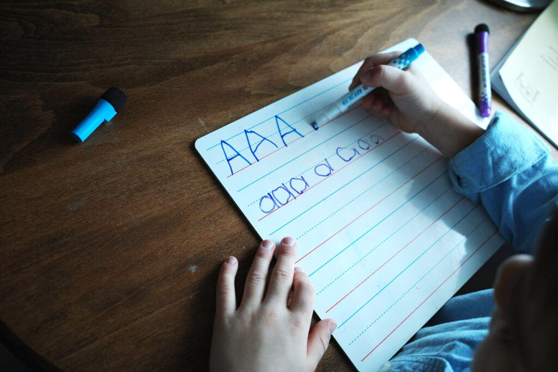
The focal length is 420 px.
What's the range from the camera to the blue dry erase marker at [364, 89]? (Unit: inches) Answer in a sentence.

The picture puts the blue dry erase marker at [364, 89] at a depth of 14.4 inches.

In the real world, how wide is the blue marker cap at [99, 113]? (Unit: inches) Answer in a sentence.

The width across the blue marker cap at [99, 113] works out to 0.6 inches.

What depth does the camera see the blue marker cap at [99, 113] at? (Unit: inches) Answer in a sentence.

The blue marker cap at [99, 113] is at a depth of 11.9 inches.

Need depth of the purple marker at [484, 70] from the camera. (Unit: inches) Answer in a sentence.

The estimated depth of the purple marker at [484, 70] from the camera is 17.1 inches.

